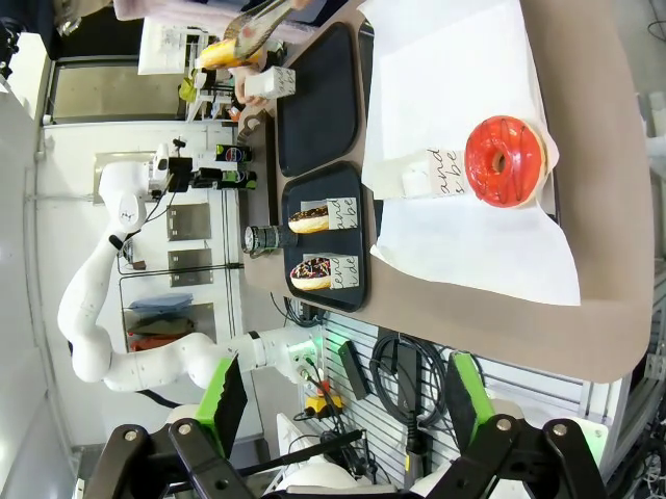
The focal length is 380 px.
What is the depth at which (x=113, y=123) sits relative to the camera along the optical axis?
3.51 metres

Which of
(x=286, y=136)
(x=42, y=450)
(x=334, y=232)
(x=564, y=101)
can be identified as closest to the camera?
(x=564, y=101)

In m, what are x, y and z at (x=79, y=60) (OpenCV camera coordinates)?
(-2.895, -2.236, 3.171)

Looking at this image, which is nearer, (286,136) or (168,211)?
(286,136)

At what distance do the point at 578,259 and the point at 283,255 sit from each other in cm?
71.6

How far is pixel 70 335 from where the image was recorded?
0.75 m

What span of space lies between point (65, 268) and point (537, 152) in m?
4.41

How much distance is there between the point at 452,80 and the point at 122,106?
4273 millimetres

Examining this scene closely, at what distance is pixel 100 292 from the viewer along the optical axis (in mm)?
795

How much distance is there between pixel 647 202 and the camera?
238 mm

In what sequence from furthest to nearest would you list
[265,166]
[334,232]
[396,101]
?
[265,166] → [334,232] → [396,101]

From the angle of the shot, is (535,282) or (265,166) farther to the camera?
(265,166)

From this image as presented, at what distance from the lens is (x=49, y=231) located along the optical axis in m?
3.28

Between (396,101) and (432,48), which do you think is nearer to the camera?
(432,48)

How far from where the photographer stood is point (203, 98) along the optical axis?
3.16 meters

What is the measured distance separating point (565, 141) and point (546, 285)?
14.0 centimetres

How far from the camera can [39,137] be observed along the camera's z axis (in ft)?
10.14

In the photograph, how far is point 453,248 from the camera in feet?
1.40

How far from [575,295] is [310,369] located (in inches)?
36.05

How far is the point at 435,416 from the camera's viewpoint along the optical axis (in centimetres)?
68.9

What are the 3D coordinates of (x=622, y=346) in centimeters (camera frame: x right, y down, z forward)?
(26.3, 8.2, 26.4)

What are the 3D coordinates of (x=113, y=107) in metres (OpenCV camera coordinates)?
(-2.458, -1.671, 3.485)

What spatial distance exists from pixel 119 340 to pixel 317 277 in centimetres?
398.2
